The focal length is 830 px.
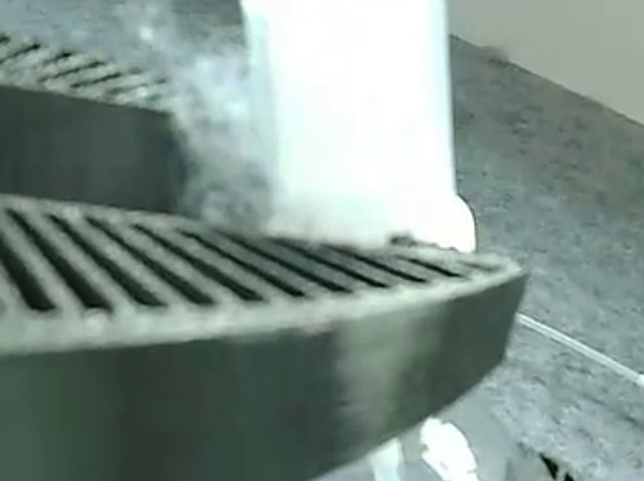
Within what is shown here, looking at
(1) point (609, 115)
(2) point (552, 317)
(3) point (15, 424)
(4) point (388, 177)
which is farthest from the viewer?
(1) point (609, 115)

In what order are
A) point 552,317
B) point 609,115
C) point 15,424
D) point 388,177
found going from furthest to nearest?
point 609,115 → point 552,317 → point 388,177 → point 15,424

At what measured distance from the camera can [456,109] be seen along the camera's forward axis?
439mm

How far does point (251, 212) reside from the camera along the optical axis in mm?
89

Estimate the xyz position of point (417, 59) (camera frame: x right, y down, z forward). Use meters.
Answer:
(0.009, -0.018, 0.083)

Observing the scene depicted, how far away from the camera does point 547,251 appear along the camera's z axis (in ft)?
1.145

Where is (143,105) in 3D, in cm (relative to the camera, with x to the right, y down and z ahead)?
(-2.0, -1.5, 9.4)

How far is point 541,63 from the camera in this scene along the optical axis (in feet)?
1.571

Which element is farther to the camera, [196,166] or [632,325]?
[632,325]

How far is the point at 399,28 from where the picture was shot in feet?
0.267

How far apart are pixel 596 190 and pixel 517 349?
0.429 feet

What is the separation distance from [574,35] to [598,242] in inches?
5.98

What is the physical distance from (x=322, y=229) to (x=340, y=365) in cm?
2.8

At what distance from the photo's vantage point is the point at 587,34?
0.456 m

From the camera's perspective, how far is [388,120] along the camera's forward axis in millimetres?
83

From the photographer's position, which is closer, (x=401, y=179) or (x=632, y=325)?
(x=401, y=179)

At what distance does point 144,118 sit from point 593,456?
214 mm

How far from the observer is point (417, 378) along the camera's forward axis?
66 millimetres

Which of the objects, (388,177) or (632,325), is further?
(632,325)

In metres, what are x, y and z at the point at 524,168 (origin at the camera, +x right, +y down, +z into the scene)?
(0.098, -0.035, 0.402)

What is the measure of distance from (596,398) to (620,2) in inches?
9.62

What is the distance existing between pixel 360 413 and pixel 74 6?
44.8 centimetres

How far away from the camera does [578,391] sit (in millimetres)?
283
